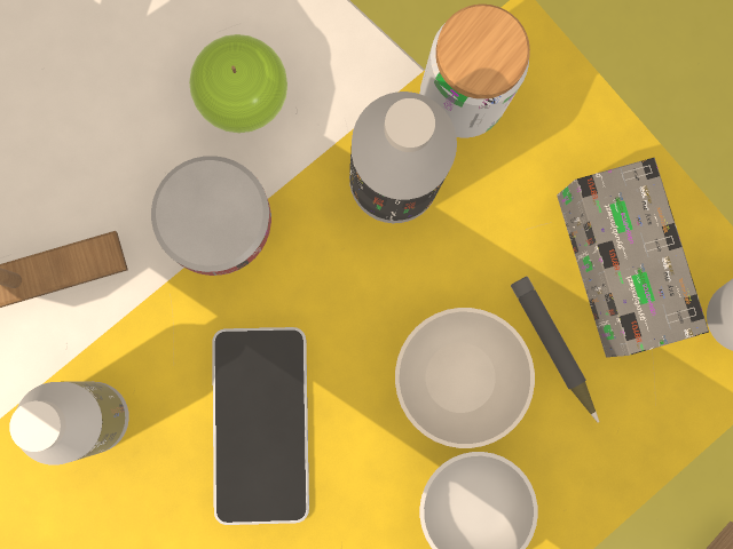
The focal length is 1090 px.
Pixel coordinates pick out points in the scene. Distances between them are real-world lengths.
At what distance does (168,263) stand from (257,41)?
177 millimetres

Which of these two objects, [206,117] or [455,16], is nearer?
[455,16]

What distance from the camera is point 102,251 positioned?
31.86 inches

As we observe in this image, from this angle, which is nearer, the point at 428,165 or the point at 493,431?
the point at 428,165

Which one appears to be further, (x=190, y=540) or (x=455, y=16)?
(x=190, y=540)

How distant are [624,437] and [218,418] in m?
0.302

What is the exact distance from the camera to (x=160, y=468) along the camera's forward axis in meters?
0.805

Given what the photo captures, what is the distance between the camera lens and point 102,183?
2.711 ft

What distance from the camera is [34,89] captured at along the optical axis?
832 millimetres

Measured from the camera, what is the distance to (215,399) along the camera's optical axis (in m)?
0.803

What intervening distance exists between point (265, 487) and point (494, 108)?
12.51 inches

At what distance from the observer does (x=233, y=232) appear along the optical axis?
788 mm

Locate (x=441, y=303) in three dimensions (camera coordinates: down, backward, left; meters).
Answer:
(0.022, -0.822, -0.056)

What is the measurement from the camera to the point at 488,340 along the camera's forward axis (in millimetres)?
810

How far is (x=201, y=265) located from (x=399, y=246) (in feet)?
0.490

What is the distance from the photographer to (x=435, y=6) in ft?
5.106

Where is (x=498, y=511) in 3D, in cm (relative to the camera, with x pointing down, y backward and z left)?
(17.5, -80.5, -9.7)
